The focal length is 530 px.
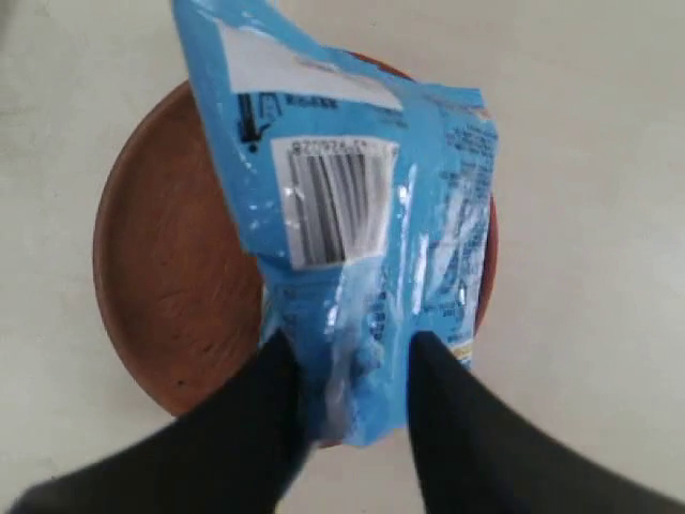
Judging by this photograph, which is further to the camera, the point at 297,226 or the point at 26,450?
the point at 26,450

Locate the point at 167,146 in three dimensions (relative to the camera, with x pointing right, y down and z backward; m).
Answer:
(-0.061, -0.032, -0.185)

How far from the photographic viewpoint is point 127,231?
0.184 meters

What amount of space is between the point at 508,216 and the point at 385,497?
135mm

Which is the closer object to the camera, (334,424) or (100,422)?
(334,424)

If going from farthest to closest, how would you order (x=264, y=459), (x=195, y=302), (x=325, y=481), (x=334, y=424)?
(x=325, y=481), (x=195, y=302), (x=334, y=424), (x=264, y=459)

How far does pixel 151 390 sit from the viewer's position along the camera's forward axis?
187 millimetres

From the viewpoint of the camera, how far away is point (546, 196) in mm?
233

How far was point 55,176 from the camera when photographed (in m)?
0.186

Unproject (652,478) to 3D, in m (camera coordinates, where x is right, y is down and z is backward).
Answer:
(0.158, 0.123, -0.270)

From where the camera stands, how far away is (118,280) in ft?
0.603

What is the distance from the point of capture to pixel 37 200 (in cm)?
18.6

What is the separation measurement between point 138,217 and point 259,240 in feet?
0.354

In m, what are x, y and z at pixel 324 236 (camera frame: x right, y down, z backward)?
(-0.003, 0.000, -0.096)

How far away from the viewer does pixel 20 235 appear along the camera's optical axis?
0.186 meters

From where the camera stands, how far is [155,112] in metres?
0.179

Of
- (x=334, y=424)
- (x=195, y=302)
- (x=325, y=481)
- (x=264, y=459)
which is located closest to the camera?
(x=264, y=459)

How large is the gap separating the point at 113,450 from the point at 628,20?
10.85 inches

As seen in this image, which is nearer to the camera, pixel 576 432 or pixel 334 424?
pixel 334 424

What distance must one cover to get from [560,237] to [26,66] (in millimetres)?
220

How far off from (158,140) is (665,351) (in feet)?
0.826

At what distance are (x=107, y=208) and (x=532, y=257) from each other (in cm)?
17.4

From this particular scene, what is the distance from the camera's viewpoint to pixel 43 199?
0.186m
